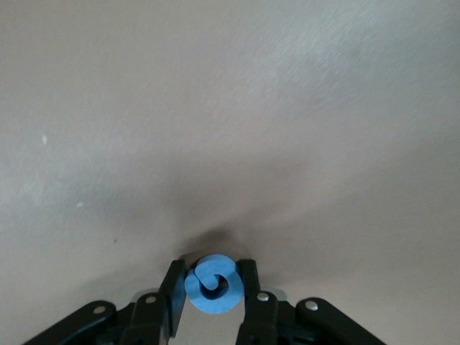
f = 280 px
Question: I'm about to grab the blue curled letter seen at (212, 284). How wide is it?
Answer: 3.0 cm

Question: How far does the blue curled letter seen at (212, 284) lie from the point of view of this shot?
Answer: 14.7 cm

